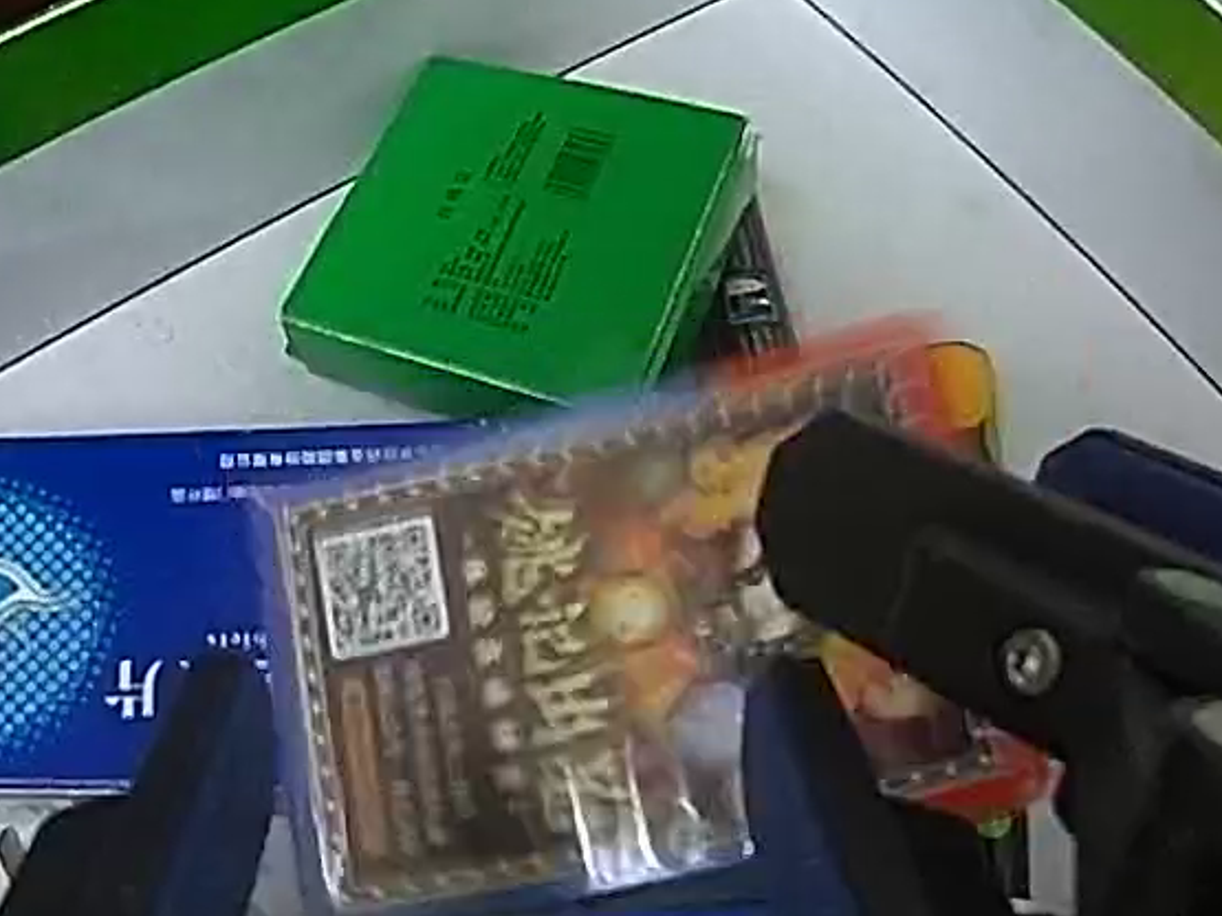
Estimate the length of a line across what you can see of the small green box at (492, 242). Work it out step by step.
Actual span ≈ 6.2 cm
Edges: (336, 212), (714, 287)
Span in the image = √((714 - 336)² + (287 - 212)²) = 385 px
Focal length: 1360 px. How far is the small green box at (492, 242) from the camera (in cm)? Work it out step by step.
Distance from the camera = focal length · actual span / span in the image = 1360 · 6.2 / 385 = 21.9 cm
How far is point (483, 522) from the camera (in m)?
0.121
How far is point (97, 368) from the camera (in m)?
0.220
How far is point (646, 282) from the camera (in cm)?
20.3
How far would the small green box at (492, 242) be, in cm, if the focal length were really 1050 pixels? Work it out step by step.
Distance from the camera = focal length · actual span / span in the image = 1050 · 6.2 / 385 = 16.9 cm
